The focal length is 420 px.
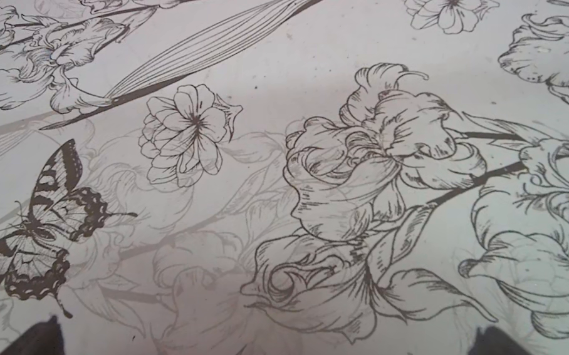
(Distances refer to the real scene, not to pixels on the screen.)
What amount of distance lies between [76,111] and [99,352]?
0.127 m

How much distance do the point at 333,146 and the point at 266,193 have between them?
0.040 m

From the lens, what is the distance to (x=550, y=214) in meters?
0.184

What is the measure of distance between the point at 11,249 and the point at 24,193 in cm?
2.8

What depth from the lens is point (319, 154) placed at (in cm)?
20.7

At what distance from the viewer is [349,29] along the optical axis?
25.2cm

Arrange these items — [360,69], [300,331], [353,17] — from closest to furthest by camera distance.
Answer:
[300,331] < [360,69] < [353,17]

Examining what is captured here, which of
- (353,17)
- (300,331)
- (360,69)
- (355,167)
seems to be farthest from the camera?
(353,17)

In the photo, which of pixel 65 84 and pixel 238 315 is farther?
pixel 65 84

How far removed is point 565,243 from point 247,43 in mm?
184

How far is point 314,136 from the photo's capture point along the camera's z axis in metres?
0.213

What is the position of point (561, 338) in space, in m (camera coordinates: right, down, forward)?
(0.095, 0.051, 0.162)

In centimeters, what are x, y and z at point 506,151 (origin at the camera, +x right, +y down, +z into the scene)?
(10.1, -1.3, 20.0)

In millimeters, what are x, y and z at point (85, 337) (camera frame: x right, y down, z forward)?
(-79, 57, 173)

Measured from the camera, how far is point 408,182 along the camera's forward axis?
0.196 m

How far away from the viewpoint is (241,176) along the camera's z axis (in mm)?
204

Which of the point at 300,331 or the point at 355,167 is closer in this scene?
the point at 300,331

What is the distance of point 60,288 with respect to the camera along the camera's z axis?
0.183 metres

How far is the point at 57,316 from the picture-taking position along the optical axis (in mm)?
177

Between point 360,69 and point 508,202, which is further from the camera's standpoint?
point 360,69

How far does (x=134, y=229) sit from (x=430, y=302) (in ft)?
0.417

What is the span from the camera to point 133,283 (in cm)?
18.2

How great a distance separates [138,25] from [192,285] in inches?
6.88
